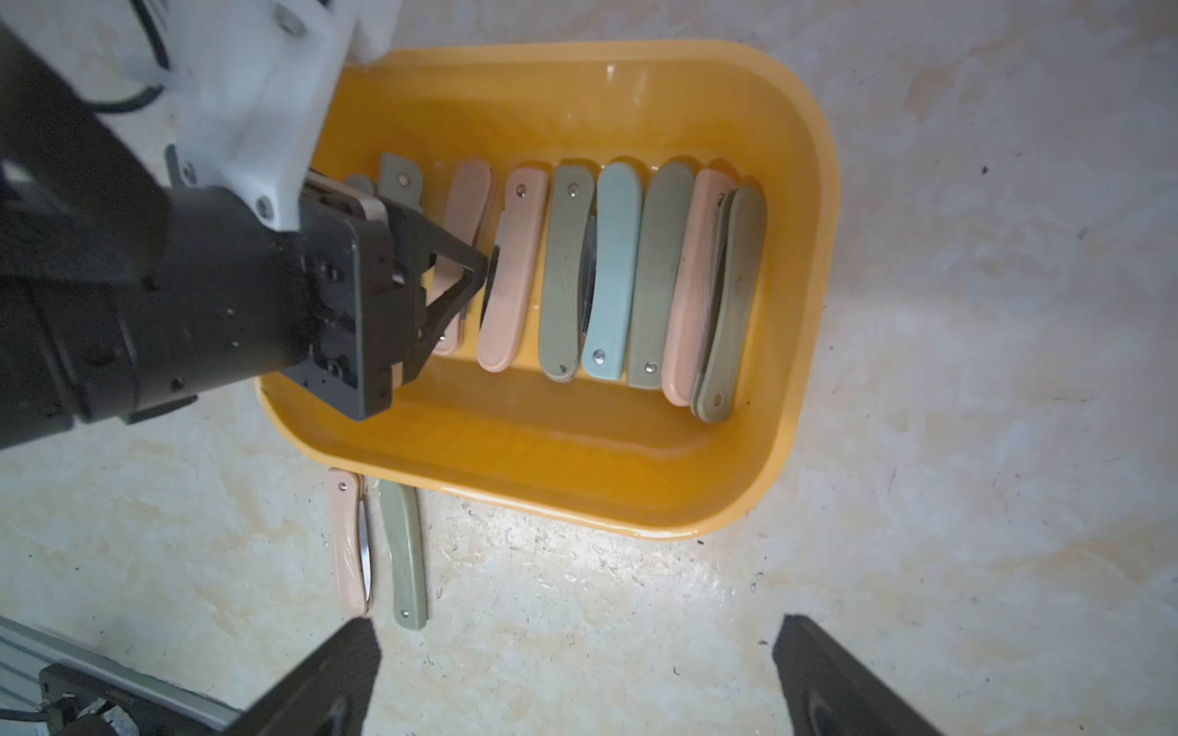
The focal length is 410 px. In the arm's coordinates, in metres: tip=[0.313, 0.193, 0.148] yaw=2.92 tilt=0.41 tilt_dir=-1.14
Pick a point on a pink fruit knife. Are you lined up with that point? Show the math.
Pink fruit knife: pixel (470, 191)
Where the gripper would land: (646, 452)
Error right in the picture ≈ -0.093 m
Error up in the picture ≈ 0.126 m
Picture right, in the arm's axes = (cos(yaw), sin(yaw)) = (cos(2.92), sin(2.92)) = (-0.976, 0.220)
Picture up, in the arm's axes = (-sin(yaw), cos(yaw)) = (-0.220, -0.976)
Move = error right * picture right + error up * picture up = -0.093 * (-0.976, 0.220) + 0.126 * (-0.220, -0.976) = (0.063, -0.143) m
New position = tip + move = (0.313, 0.193) + (0.063, -0.143) = (0.376, 0.050) m
Distance to move = sqrt(0.063^2 + (-0.143)^2) = 0.156 m
Lined up (within 0.02 m)? 0.156 >= 0.02, so no
